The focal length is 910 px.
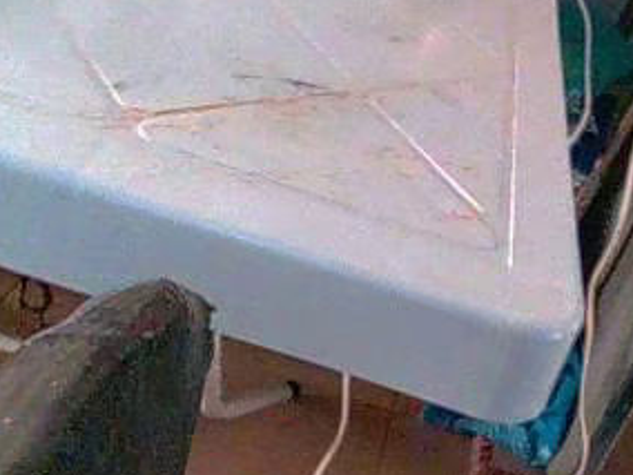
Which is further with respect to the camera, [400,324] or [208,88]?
[208,88]

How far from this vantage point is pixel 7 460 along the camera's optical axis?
66mm

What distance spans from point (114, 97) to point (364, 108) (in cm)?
10.6

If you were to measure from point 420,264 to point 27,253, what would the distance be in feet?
0.419

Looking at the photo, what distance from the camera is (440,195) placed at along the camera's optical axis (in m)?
0.343

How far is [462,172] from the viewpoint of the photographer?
0.362 meters

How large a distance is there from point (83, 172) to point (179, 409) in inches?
8.31

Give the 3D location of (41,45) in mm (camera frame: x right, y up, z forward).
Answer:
(-102, 72, 355)

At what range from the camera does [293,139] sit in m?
0.348

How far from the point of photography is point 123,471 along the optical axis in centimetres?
8.0

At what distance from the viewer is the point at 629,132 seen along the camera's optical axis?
1045mm

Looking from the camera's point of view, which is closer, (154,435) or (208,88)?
(154,435)

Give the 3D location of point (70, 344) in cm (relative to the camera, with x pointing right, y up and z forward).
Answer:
(-2.1, -0.9, 7.9)

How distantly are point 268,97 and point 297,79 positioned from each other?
0.087ft

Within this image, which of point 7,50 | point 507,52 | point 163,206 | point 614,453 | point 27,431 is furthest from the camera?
point 614,453

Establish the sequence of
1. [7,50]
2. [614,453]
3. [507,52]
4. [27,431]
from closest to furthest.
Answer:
[27,431], [7,50], [507,52], [614,453]

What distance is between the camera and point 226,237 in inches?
11.39

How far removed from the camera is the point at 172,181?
0.990 ft

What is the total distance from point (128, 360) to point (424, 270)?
8.75 inches

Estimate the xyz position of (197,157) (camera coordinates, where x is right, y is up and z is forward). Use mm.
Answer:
(-40, 28, 319)

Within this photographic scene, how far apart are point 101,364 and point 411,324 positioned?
0.222 metres

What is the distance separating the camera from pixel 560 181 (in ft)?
1.256
